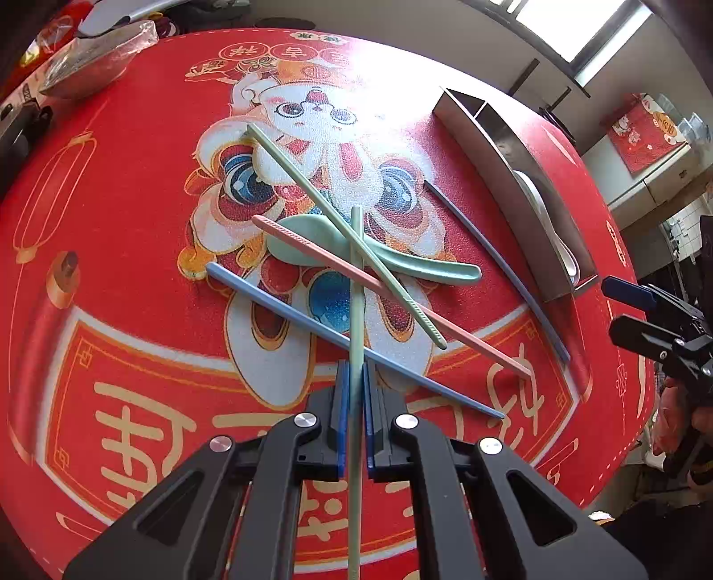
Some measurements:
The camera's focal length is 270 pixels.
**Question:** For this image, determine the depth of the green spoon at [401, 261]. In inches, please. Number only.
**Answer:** 7

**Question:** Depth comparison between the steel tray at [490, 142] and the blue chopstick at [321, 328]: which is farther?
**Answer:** steel tray

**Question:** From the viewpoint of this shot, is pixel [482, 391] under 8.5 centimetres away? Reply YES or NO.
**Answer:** NO.

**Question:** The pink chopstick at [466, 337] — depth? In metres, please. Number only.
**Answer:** 0.16

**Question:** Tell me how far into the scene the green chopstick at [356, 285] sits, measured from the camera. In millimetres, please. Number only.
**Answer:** 137

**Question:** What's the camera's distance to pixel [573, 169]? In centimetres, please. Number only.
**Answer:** 42

